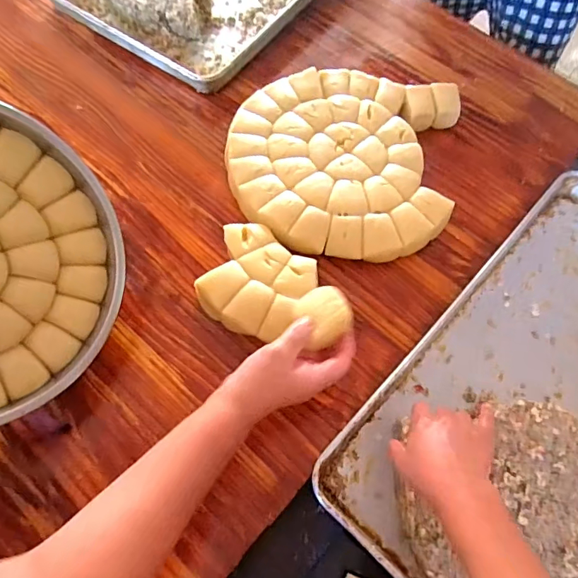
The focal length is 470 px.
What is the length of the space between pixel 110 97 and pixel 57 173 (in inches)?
11.15

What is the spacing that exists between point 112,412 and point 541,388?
54.5 centimetres

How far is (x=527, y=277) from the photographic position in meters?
0.67

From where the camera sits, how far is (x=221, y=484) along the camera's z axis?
0.52 meters

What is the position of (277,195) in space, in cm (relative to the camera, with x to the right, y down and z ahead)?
(-1.5, -12.5, 62.0)

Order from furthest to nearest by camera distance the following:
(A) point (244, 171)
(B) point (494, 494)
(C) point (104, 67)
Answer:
(C) point (104, 67) > (A) point (244, 171) > (B) point (494, 494)

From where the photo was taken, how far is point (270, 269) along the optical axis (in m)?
0.58

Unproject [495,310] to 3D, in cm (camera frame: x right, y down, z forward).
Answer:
(28.8, 3.0, 65.0)

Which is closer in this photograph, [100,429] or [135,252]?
[100,429]

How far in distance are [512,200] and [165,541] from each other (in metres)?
0.62

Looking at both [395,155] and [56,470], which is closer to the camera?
[56,470]

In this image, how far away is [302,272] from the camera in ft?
1.90

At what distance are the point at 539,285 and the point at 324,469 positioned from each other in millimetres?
403

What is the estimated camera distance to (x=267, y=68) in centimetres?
80.4

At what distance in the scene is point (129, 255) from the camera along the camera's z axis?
634 mm

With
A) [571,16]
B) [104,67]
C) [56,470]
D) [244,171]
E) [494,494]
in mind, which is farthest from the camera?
[571,16]

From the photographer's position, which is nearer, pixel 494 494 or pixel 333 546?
pixel 494 494

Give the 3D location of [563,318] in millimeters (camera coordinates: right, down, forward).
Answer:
(383, 41, 651)

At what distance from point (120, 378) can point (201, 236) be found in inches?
8.44

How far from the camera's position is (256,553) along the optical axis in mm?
541

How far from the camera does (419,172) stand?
2.138 feet

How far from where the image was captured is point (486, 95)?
77.8 centimetres

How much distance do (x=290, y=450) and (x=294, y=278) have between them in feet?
0.66
